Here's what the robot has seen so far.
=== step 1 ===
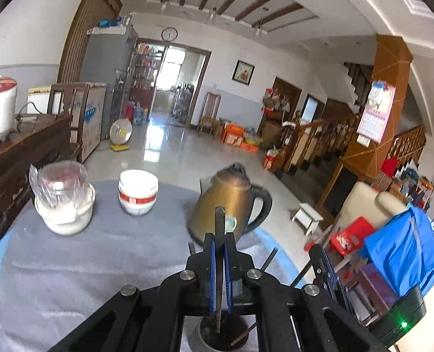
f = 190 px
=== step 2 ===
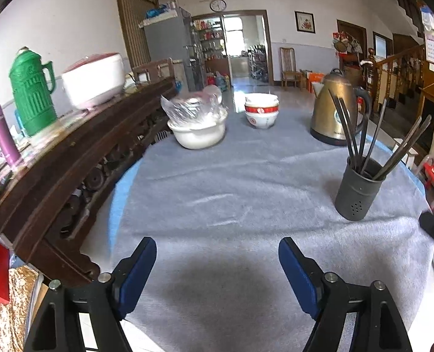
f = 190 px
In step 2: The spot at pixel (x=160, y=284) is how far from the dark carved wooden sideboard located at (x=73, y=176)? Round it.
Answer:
Around 0.3 metres.
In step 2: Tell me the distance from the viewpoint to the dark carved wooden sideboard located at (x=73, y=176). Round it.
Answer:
Roughly 0.3 metres from the viewpoint.
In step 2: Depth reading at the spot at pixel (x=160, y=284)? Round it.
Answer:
The spot at pixel (x=160, y=284) sits about 0.2 metres away.
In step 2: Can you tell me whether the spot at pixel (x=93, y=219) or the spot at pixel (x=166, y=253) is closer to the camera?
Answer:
It's the spot at pixel (x=166, y=253).
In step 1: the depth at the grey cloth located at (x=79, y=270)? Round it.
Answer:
It's about 0.3 metres away.
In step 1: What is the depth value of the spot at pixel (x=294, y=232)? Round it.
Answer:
The spot at pixel (x=294, y=232) sits about 1.8 metres away.
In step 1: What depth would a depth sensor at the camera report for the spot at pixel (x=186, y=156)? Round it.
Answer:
2.9 metres, roughly.
